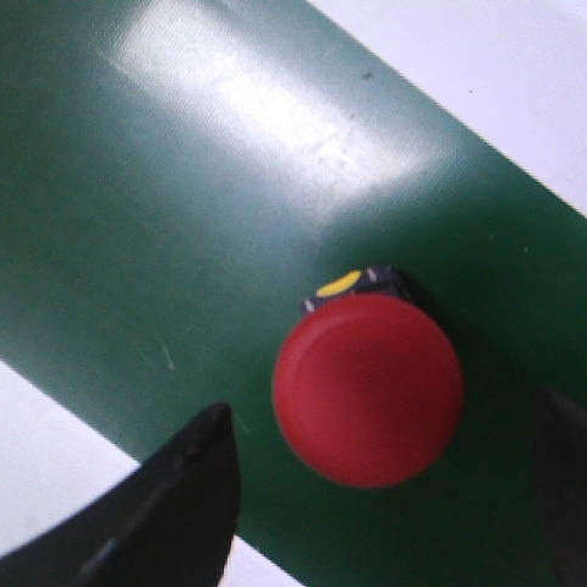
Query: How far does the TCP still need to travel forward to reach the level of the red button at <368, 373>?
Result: The red button at <368, 373>: 0.9 inches.
